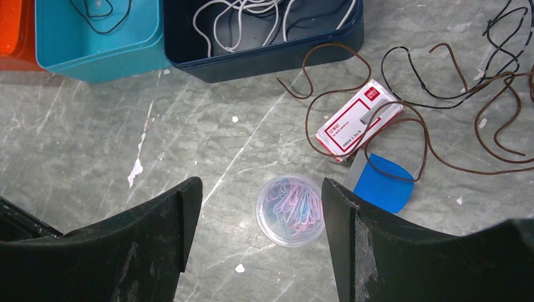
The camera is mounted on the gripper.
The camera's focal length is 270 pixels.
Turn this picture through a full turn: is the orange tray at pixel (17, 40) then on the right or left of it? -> left
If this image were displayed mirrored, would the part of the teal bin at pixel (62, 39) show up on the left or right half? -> right
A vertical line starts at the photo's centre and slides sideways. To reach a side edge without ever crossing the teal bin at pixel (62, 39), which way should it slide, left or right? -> right
